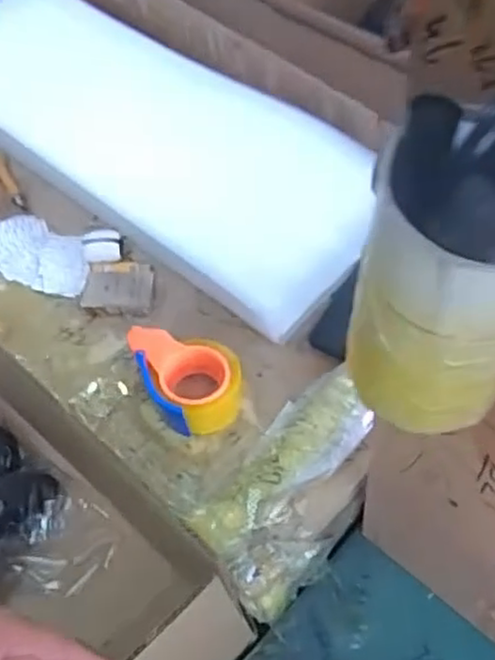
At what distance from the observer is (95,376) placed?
837 mm

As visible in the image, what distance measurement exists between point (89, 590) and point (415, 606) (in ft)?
1.387

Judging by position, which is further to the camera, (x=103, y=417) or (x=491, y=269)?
(x=103, y=417)

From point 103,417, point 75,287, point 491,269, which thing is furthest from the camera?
point 75,287

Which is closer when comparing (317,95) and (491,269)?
(491,269)

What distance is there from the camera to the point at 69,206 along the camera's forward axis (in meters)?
1.029

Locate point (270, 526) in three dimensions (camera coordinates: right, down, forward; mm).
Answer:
(25, 211, 701)

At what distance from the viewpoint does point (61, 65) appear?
1.171m

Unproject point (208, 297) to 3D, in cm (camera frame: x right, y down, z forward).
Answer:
(-4.7, -3.9, 89.8)

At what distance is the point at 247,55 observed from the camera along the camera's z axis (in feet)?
3.376

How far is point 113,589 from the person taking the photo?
87.0 cm

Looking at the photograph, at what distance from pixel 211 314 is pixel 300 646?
1.375ft

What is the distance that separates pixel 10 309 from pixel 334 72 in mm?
575

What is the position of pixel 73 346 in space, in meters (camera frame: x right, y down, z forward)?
(-0.219, 0.026, 0.894)

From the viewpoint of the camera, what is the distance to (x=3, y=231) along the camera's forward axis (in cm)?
100.3

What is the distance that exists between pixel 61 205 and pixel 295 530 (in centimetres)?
60.3

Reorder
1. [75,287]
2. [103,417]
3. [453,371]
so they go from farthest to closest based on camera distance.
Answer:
[75,287]
[103,417]
[453,371]

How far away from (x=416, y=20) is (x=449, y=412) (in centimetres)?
16.9

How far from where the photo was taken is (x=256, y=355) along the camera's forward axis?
33.85 inches

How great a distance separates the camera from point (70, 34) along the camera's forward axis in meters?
1.133

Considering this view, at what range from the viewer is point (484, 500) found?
1.611 feet

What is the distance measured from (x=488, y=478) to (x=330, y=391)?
31.3 cm
